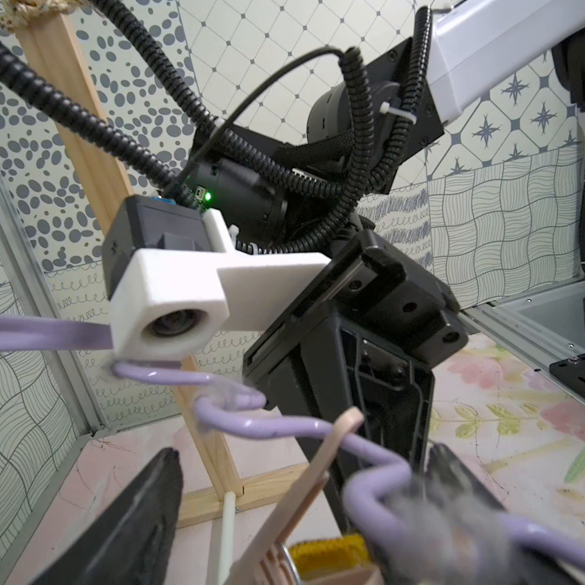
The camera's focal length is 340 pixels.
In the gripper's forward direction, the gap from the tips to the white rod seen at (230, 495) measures 17.7 cm.
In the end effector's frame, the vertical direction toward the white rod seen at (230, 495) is down.
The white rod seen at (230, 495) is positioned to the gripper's left.
